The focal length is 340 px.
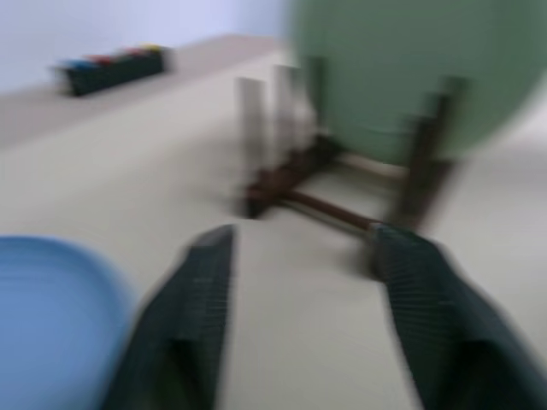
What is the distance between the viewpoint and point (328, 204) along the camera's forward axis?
0.815ft

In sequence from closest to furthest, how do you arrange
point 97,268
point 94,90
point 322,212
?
point 97,268
point 322,212
point 94,90

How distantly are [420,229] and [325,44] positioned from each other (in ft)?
0.508

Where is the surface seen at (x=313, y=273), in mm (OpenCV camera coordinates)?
(25, 42, 213)

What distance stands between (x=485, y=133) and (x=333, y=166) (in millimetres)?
127

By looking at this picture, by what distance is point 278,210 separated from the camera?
10.51 inches

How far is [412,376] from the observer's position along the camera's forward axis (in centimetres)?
7.8

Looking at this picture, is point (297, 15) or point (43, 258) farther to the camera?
point (297, 15)

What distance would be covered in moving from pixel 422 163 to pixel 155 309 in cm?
18.9

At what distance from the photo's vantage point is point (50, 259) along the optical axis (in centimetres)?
20.5

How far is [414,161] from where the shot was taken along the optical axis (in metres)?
0.211

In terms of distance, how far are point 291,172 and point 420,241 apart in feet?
0.657

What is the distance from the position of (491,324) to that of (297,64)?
0.261 meters

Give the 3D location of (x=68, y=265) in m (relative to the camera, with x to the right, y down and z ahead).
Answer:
(-0.123, 0.035, 0.202)

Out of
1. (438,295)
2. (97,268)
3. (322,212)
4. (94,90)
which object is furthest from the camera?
(94,90)

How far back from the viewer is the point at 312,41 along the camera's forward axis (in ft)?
0.864

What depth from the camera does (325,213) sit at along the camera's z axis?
249 millimetres

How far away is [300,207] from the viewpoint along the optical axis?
269mm

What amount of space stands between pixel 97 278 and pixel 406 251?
0.577ft

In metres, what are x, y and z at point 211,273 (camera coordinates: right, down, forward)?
(-0.013, 0.015, 0.073)

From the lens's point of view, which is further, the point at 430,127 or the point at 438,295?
the point at 430,127

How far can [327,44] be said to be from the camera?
25.8 centimetres

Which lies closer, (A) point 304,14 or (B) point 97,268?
(B) point 97,268
